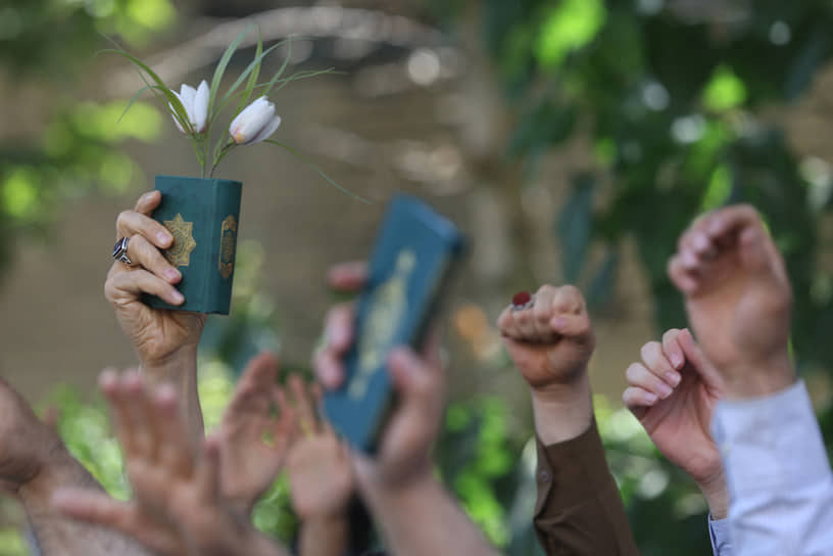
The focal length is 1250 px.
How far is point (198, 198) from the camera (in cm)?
112.9
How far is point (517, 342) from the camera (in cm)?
106.4
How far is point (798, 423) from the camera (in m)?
0.848
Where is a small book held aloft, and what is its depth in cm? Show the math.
Location: (393, 314)
Edges: (348, 441), (430, 207)
Span in the image = sqrt((430 - 348)^2 + (441 - 207)^2) = 248 px
Real span: about 15.7 cm
Distance = focal length * real span / span in the image = 1250 * 15.7 / 248 = 79.1 cm
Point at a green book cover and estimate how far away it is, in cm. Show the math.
Location: (200, 239)
Edges: (197, 178), (203, 312)
Span in the image = sqrt((203 - 197)^2 + (312 - 178)^2) = 134 px
Real span: about 12.1 cm
Distance = focal length * real span / span in the image = 1250 * 12.1 / 134 = 112.9 cm
